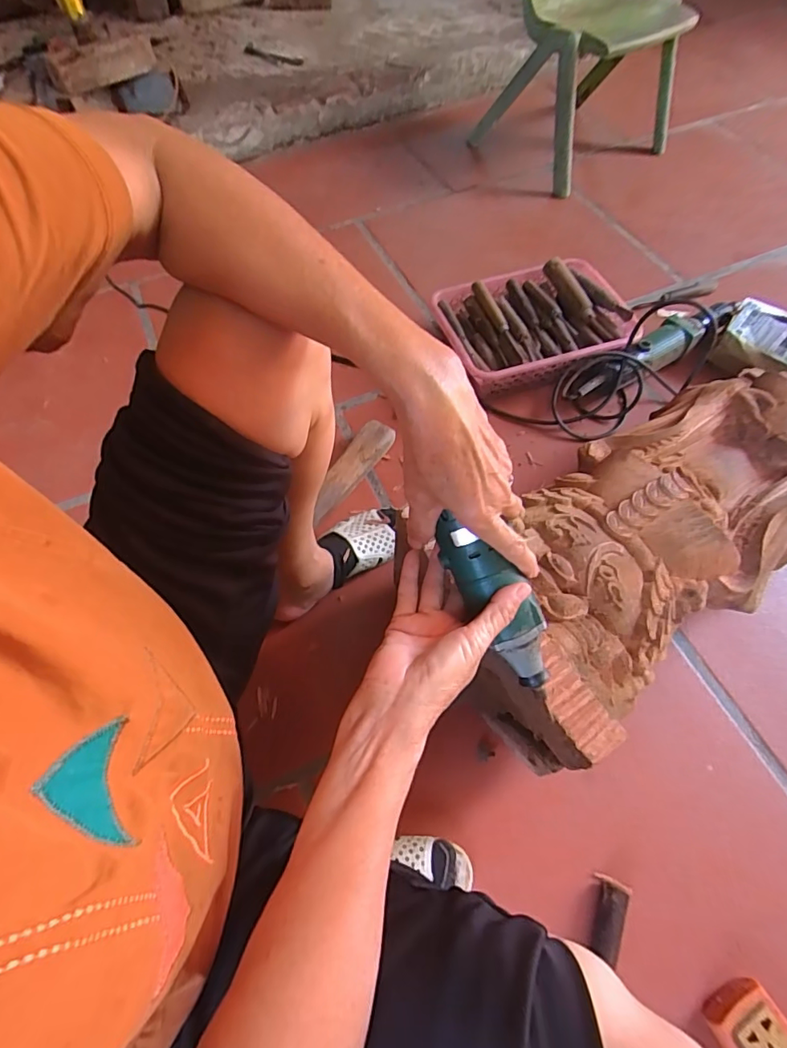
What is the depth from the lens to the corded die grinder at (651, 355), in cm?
87.9
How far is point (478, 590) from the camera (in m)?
0.379
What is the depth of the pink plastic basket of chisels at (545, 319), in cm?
89.2
